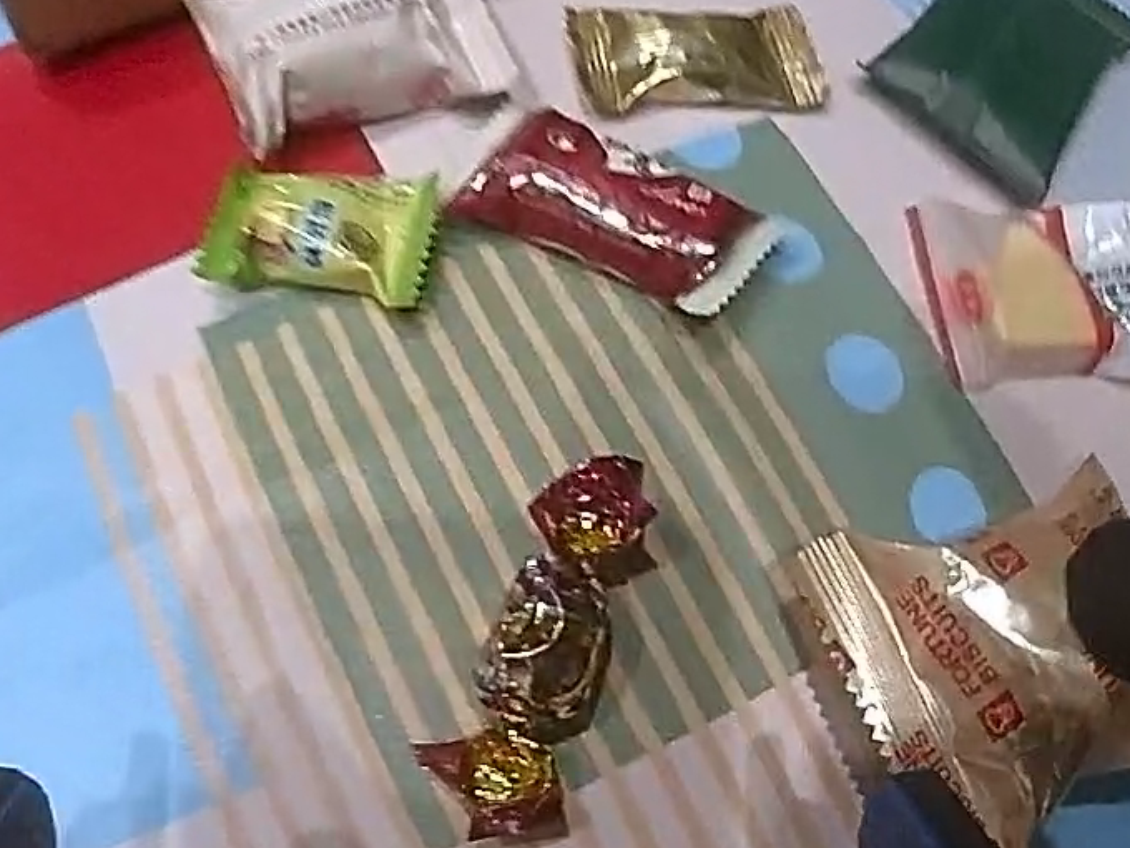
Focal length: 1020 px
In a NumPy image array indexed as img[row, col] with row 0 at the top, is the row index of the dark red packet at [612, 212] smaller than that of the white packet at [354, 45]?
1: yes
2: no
2
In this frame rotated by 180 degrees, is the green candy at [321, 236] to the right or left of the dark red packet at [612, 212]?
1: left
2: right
2
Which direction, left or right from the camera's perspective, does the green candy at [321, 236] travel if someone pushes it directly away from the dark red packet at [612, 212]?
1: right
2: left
2
